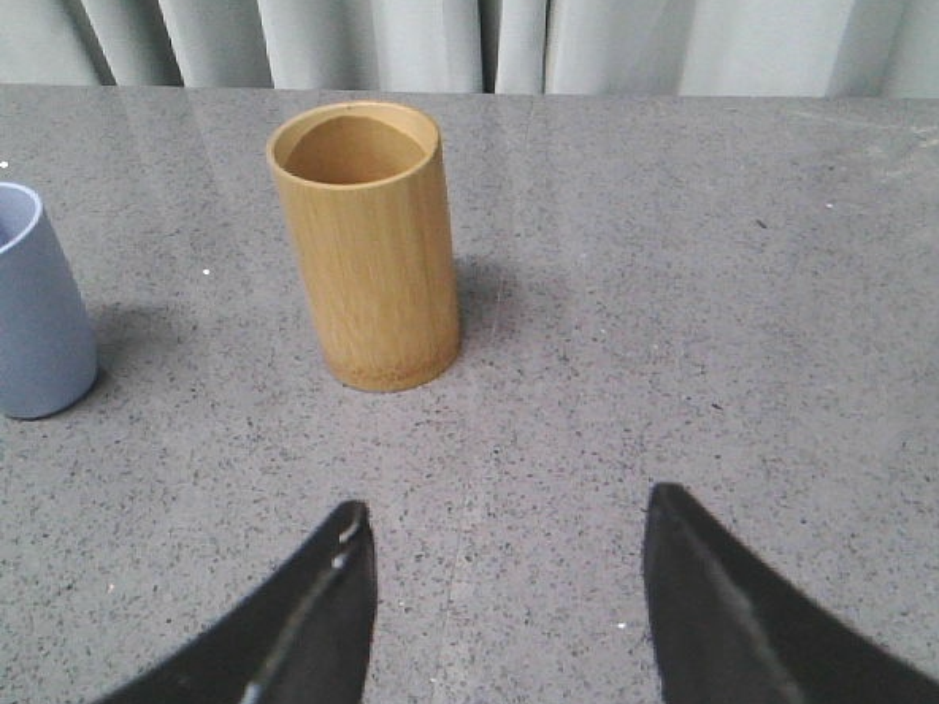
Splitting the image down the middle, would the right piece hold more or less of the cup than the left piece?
less
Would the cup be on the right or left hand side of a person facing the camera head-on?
right
